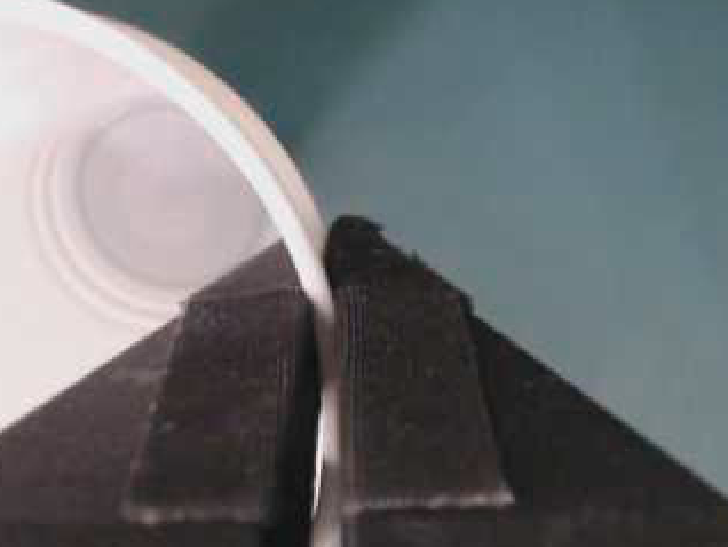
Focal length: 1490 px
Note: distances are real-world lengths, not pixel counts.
Q: How far is pixel <635, 344> located from pixel <248, 58>? Spell it out.
A: eight centimetres
Q: How far is pixel <186, 40> located from pixel <605, 115>? Spell it out.
A: six centimetres
Q: How far is pixel <525, 175> located from pixel <438, 262>? Spell it out.
A: two centimetres
Q: Tell me the distance from the camera to pixel <438, 262>. Spell it out.
A: twenty-four centimetres
Q: What's the camera depth reading for pixel <605, 115>? Spell it out.
A: twenty-three centimetres
Q: What is the distance between the camera and pixel <607, 140>? Spell it out.
A: twenty-three centimetres
Q: Estimate how far from the lens pixel <186, 40> is. Spell it out.
A: twenty-three centimetres
